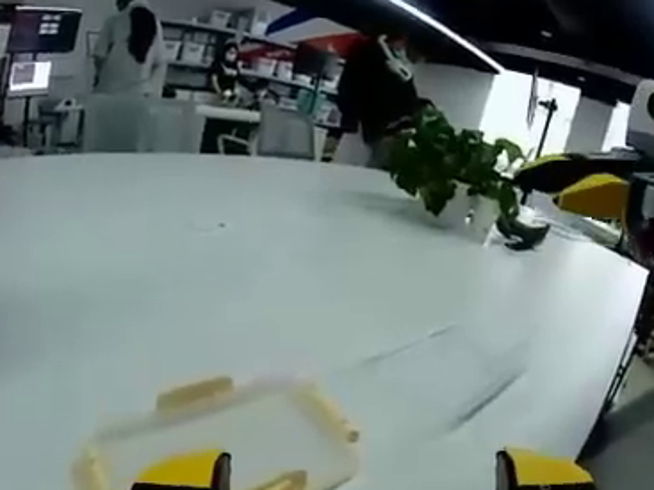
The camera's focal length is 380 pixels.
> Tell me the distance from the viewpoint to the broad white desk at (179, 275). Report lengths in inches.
17.0 inches.
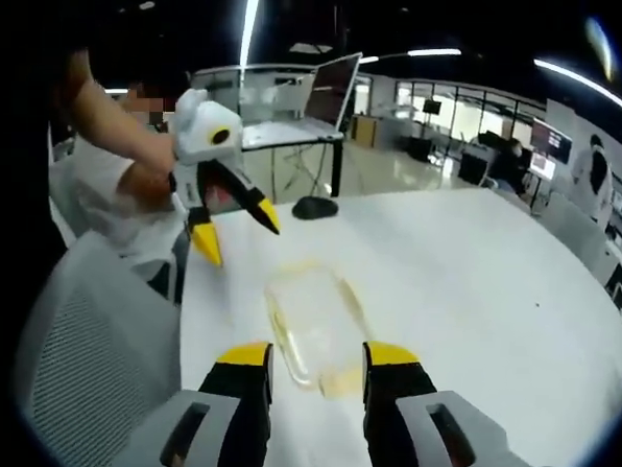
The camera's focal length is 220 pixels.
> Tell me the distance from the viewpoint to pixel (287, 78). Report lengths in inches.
166.1 inches.
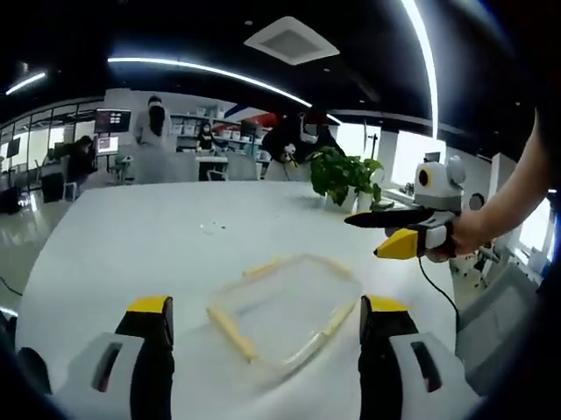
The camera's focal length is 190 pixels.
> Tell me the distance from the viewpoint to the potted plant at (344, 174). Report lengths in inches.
28.4 inches.
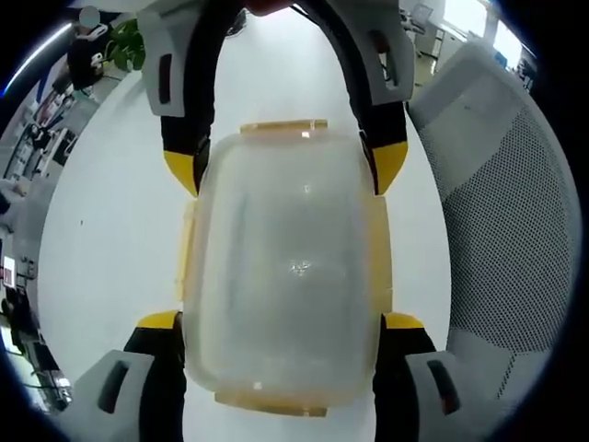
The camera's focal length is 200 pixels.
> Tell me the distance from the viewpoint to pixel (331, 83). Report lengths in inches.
9.5 inches.
